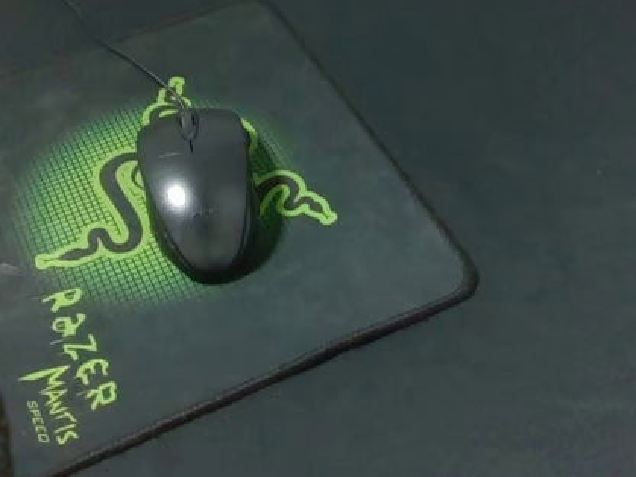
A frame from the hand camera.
The actual distance between point <633, 357> and point <304, 8> is close to 31cm.
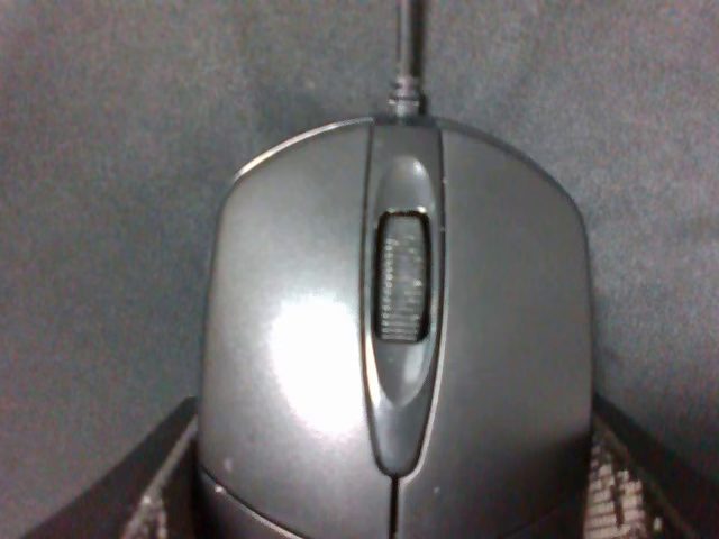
The actual distance between point <612, 28> and point <548, 209> is close to 3cm.
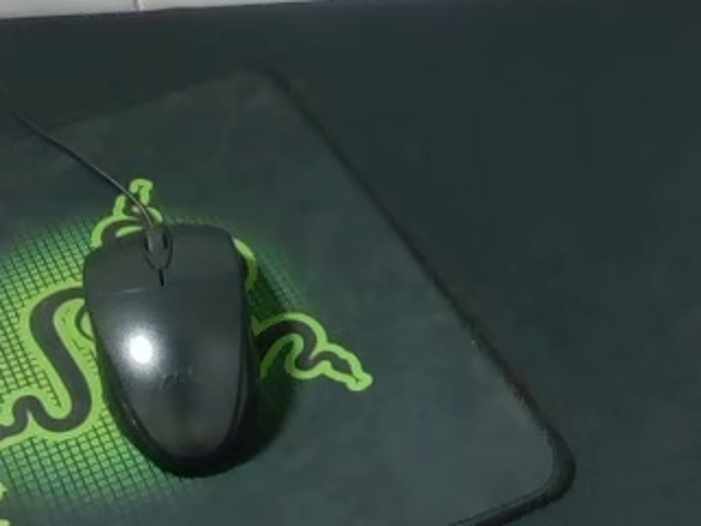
The actual distance between point <278, 169> and point <527, 330> is close to 14cm.
